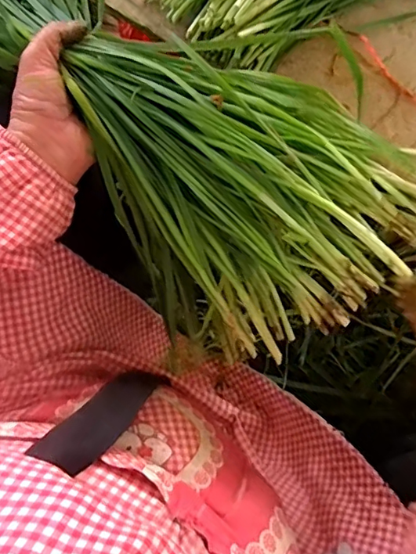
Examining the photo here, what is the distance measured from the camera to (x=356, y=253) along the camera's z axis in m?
0.339

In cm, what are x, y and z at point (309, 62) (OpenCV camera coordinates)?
(9.7, -20.5, 47.1)

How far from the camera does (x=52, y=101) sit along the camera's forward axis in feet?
1.061

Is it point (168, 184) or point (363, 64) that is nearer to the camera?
point (168, 184)

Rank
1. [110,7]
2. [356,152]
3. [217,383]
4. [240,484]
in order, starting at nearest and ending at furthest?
[356,152] < [240,484] < [110,7] < [217,383]

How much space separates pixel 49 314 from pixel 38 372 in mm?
43

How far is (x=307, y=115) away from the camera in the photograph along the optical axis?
0.321 meters

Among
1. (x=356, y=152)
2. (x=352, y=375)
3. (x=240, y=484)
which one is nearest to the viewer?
(x=356, y=152)

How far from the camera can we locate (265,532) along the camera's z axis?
1.111 ft

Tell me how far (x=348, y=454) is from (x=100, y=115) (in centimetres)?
32.6

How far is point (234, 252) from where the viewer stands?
378mm

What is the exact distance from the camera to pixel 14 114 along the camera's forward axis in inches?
12.78

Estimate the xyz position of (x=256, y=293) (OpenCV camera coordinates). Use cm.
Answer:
(3.7, 1.1, 40.1)

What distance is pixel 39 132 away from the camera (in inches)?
12.54

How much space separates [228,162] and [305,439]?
0.898ft

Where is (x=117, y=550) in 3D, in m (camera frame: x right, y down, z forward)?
(-0.033, 0.097, 0.195)

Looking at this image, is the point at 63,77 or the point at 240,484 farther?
the point at 240,484

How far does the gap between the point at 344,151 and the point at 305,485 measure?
0.279m

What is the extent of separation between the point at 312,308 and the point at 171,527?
0.557 ft

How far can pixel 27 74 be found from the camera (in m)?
0.321

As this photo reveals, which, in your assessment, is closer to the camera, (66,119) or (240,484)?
(66,119)

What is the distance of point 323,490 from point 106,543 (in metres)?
0.279

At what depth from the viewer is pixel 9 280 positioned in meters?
0.362
